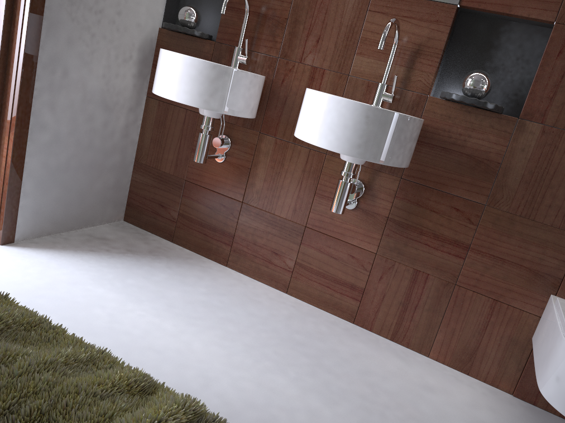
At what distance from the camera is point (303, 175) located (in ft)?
6.74

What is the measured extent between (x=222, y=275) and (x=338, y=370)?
73cm

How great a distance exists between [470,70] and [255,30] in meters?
0.87

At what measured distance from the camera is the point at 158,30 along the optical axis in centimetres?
227

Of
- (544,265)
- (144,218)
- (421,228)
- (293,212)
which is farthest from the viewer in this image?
(144,218)

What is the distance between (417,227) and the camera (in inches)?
74.2

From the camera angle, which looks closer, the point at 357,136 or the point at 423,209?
the point at 357,136

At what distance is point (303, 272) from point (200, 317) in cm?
53

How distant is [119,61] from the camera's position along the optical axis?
2.12 meters

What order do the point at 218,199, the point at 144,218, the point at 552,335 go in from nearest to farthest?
the point at 552,335 < the point at 218,199 < the point at 144,218

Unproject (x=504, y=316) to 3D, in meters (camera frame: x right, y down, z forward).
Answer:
(0.80, 0.38, 1.79)

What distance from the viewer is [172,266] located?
213cm

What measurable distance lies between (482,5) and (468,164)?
0.54 m

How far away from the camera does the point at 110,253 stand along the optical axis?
2.10 metres

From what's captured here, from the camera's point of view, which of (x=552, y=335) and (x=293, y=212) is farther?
(x=293, y=212)

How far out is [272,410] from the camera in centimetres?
138

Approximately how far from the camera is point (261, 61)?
207 cm

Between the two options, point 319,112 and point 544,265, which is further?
point 544,265

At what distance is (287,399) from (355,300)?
0.67 m

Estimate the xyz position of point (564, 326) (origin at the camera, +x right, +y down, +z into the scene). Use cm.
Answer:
(79, 32, 138)

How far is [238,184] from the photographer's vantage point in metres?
2.19

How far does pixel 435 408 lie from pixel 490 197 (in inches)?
29.5

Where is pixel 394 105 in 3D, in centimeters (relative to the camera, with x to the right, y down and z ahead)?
(42, -40, 186)
